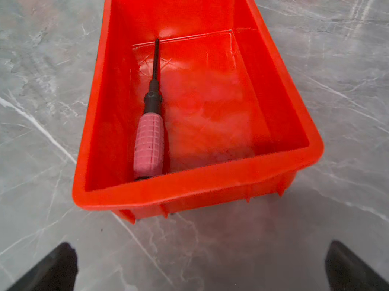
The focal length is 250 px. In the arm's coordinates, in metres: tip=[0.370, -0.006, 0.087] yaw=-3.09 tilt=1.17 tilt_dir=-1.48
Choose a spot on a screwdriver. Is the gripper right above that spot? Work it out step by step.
Screwdriver: at (150, 112)
Where the gripper would land: (197, 289)
Gap right in the image: about -0.032 m
Gap up in the image: about 0.108 m
Image right, in the arm's axes = (cos(yaw), sin(yaw)) = (cos(-3.09), sin(-3.09)) = (-0.999, -0.052)
Image up, in the arm's axes = (-sin(yaw), cos(yaw)) = (0.052, -0.999)
Move = gap right * image right + gap up * image up = -0.032 * (-0.999, -0.052) + 0.108 * (0.052, -0.999) = (0.038, -0.106) m
Target = tip + move = (0.370, -0.006) + (0.038, -0.106) = (0.408, -0.112) m
Distance to move = sqrt(0.038^2 + (-0.106)^2) = 0.113 m
Lined up (within 0.02 m)? 0.113 >= 0.02, so no
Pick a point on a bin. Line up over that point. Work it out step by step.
Bin: at (195, 194)
Where the gripper would land: (197, 289)
Gap right in the image: about 0.004 m
Gap up in the image: about 0.031 m
Image right, in the arm's axes = (cos(yaw), sin(yaw)) = (cos(-3.09), sin(-3.09)) = (-0.999, -0.052)
Image up, in the arm's axes = (-sin(yaw), cos(yaw)) = (0.052, -0.999)
Move = gap right * image right + gap up * image up = 0.004 * (-0.999, -0.052) + 0.031 * (0.052, -0.999) = (-0.002, -0.031) m
Target = tip + move = (0.370, -0.006) + (-0.002, -0.031) = (0.368, -0.037) m
Distance to move = sqrt((-0.002)^2 + (-0.031)^2) = 0.031 m
Lined up before moving (within 0.02 m)? 0.031 >= 0.02, so no
